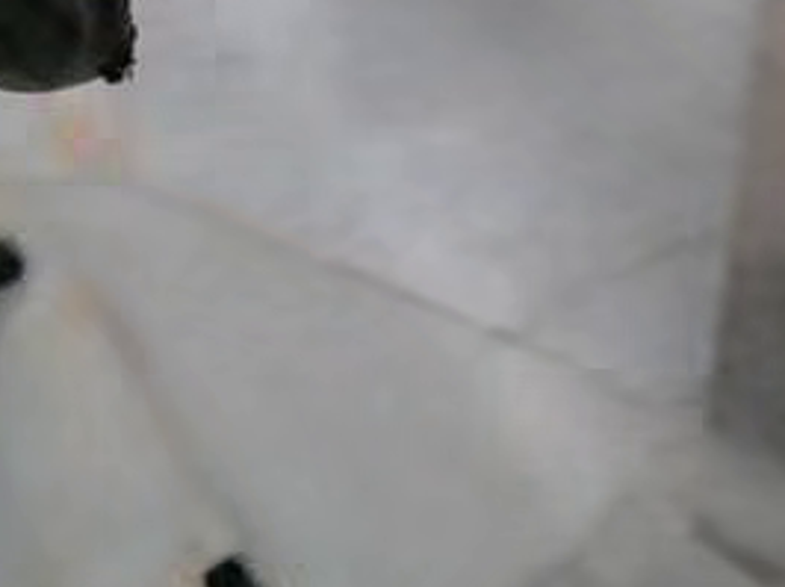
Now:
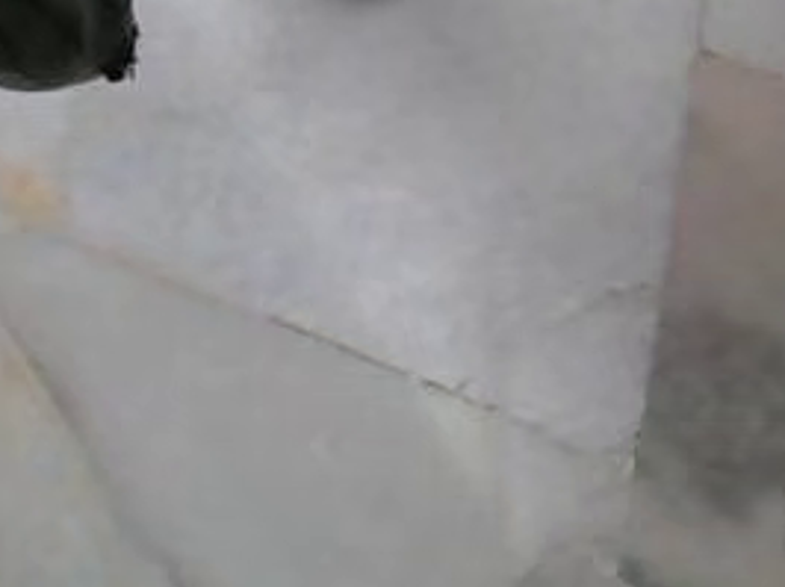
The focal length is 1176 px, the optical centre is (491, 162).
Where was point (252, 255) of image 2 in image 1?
[314, 198]
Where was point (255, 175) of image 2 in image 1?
[317, 118]
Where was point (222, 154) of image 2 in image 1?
[284, 97]
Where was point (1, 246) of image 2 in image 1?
[65, 189]
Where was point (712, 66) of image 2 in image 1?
[780, 5]
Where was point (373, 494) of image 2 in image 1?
[436, 443]
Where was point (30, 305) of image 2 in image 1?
[94, 248]
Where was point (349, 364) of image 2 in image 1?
[412, 310]
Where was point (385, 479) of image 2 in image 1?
[448, 428]
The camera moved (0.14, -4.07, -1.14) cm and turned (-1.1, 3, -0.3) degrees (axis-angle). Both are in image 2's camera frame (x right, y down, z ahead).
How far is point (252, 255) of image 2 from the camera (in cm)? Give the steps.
Match in image 1: (314, 198)
Lens distortion: small
With the camera's turn undone = (314, 198) rotated by (1.1, -3, 0.3) degrees = (250, 175)
Parallax in y = 175 - 255 = -80 px
Pixels from centre = 175 - 162 = 13 px
Depth = (focal length · move down - pixels from centre · move ahead) / parallax = (1176 · (-4.07) - 13 · (-1.14)) / (-80) = (-4786.32 - (-14.82)) / (-80) = -4771.5 / (-80) = 59.6 cm
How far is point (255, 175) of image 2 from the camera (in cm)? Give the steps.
Match in image 1: (317, 118)
Lens distortion: small
With the camera's turn undone = (317, 118) rotated by (1.1, -3, 0.3) degrees = (254, 94)
Parallax in y = 94 - 175 = -81 px
Pixels from centre = 94 - 162 = -68 px
Depth = (focal length · move down - pixels from centre · move ahead) / parallax = (1176 · (-4.07) - (-68) · (-1.14)) / (-81) = (-4786.32 - 77.52) / (-81) = -4863.84 / (-81) = 60.0 cm
